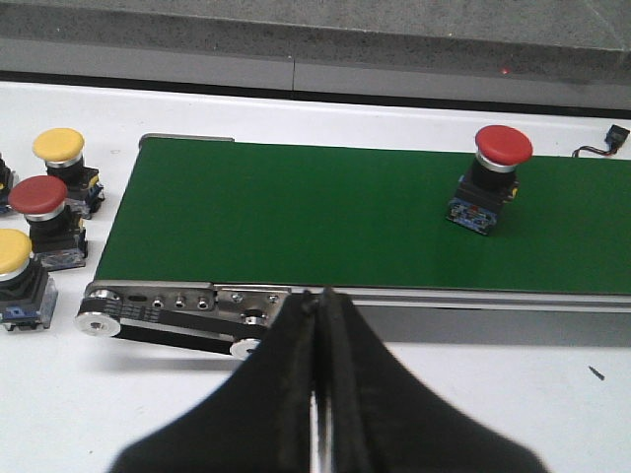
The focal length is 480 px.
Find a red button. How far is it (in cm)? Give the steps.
Pixel: (503, 145)
Opposite edges: (477, 145), (531, 145)
Apparent span = 531 − 477 = 54 px
Real span ≈ 3.6 cm
Depth = focal length × real span ÷ apparent span = 480 × 3.6 ÷ 54 = 32.0 cm
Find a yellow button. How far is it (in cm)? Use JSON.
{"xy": [57, 145], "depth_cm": 39.1}
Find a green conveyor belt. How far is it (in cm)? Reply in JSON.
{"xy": [213, 211], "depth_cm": 36.2}
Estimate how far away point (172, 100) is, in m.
0.570
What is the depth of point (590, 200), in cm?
40.6
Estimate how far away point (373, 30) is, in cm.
52.8
